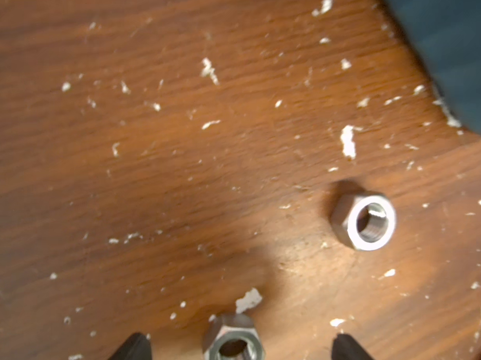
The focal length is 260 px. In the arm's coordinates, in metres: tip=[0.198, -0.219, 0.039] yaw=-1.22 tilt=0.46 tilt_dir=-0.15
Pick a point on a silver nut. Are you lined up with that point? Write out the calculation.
Silver nut: pixel (364, 217)
Going straight down, the gripper lands at: (228, 314)
Gap right in the picture ≈ 0.066 m
Gap up in the picture ≈ 0.035 m
Picture right, in the arm's axes = (cos(yaw), sin(yaw)) = (cos(-1.22), sin(-1.22)) = (0.344, -0.939)
Picture up, in the arm's axes = (-sin(yaw), cos(yaw)) = (0.939, 0.344)
Move = gap right * picture right + gap up * picture up = 0.066 * (0.344, -0.939) + 0.035 * (0.939, 0.344) = (0.056, -0.050) m
New position = tip + move = (0.198, -0.219) + (0.056, -0.050) = (0.254, -0.269) m
Distance to move = sqrt(0.056^2 + (-0.050)^2) = 0.075 m
Lined up (within 0.02 m)? 0.075 >= 0.02, so no
